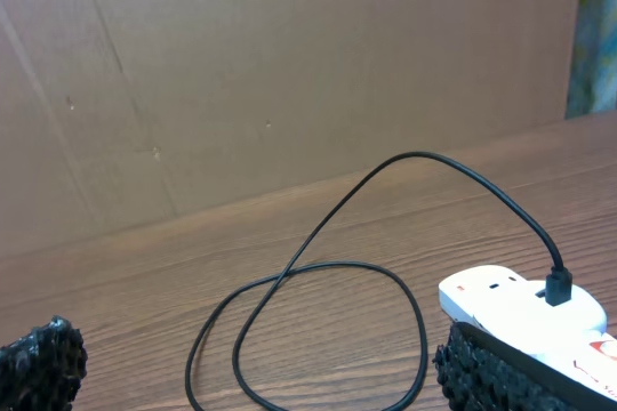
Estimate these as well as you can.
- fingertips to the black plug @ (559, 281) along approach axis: 0.115 m
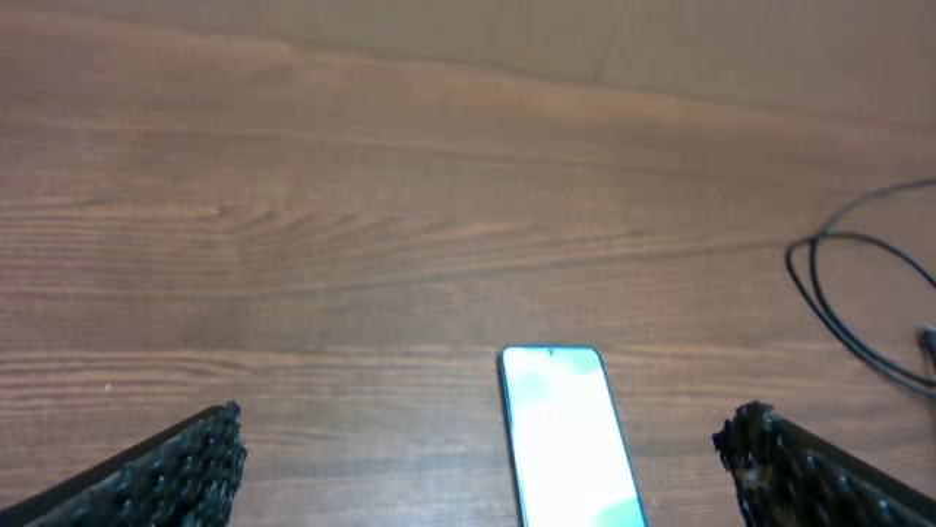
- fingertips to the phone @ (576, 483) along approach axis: 0.129 m
